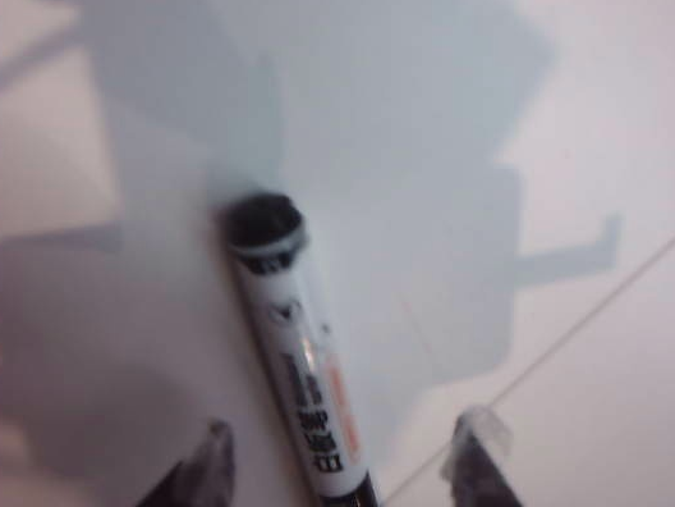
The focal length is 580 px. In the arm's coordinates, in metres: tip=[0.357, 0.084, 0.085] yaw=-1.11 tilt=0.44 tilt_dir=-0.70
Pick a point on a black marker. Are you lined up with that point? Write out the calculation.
Black marker: at (267, 238)
Going straight down, the gripper lands at: (292, 305)
Offset right in the picture ~ -0.005 m
Offset up in the picture ~ 0.017 m
Picture right, in the arm's axes = (cos(yaw), sin(yaw)) = (cos(-1.11), sin(-1.11)) = (0.445, -0.896)
Picture up, in the arm's axes = (-sin(yaw), cos(yaw)) = (0.896, 0.445)
Move = offset right * picture right + offset up * picture up = -0.005 * (0.445, -0.896) + 0.017 * (0.896, 0.445) = (0.013, 0.012) m
Goal = tip + move = (0.357, 0.084) + (0.013, 0.012) = (0.370, 0.096) m
Length of the move = sqrt(0.013**2 + 0.012**2) = 0.018 m
Lined up (within 0.02 m)? 0.018 < 0.02, so yes
